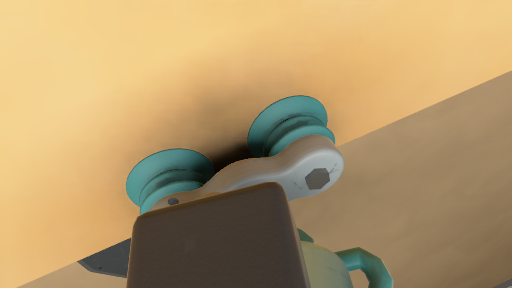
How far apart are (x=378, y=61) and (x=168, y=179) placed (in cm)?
8.6

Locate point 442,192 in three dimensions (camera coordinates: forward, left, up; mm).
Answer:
(1901, -906, -236)

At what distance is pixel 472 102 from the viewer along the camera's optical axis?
1.507 metres

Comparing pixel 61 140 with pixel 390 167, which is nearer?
pixel 61 140

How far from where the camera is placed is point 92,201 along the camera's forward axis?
14.0cm

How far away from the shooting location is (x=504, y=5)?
0.475 feet

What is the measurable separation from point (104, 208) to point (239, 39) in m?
0.080

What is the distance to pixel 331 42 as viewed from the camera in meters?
0.130

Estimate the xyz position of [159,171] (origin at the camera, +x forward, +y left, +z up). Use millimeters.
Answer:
(136, 34, -10)

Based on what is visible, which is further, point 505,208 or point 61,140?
point 505,208

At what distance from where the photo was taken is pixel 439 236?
2233mm

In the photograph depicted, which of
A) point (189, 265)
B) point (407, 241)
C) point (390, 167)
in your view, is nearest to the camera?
point (189, 265)

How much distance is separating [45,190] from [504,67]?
18.8cm

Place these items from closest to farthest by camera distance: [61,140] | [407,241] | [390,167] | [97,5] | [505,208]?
[97,5] < [61,140] < [390,167] < [407,241] < [505,208]

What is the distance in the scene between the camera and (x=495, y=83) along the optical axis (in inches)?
58.18

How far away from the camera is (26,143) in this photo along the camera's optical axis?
0.383 feet

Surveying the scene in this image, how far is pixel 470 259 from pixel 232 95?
302.9cm

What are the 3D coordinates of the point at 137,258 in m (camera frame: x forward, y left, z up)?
(0.072, 0.022, -0.021)

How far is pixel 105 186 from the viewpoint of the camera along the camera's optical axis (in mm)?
138

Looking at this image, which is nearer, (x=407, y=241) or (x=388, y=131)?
(x=388, y=131)

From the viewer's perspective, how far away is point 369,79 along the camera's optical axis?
0.147 meters

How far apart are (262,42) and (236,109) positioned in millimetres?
25

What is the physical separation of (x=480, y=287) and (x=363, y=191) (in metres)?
2.250
